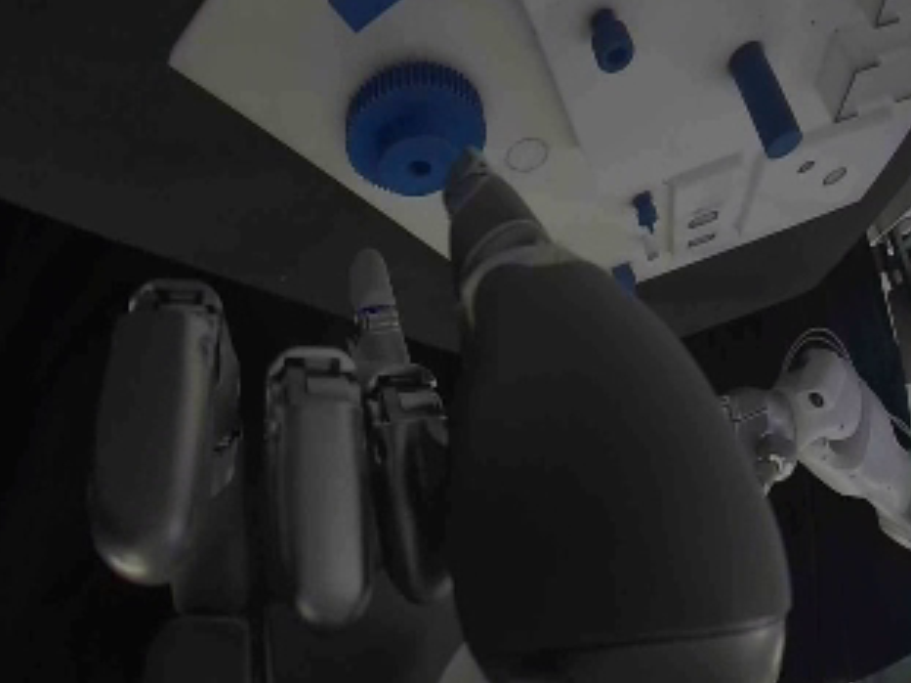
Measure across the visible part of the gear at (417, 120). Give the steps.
True size ≈ 5.3 cm
Edges: (363, 175), (461, 77)
Size in the image = sqrt((461 - 363)^2 + (175 - 77)^2) = 139 px
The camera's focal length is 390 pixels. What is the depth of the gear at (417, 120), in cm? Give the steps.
Distance from the camera = focal length * true size / size in the image = 390 * 5.3 / 139 = 14.9 cm
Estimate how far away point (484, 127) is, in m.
0.16
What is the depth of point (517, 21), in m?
0.13
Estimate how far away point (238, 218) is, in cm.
20.3
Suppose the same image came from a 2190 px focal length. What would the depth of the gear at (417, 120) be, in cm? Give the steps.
Distance from the camera = focal length * true size / size in the image = 2190 * 5.3 / 139 = 83.5 cm
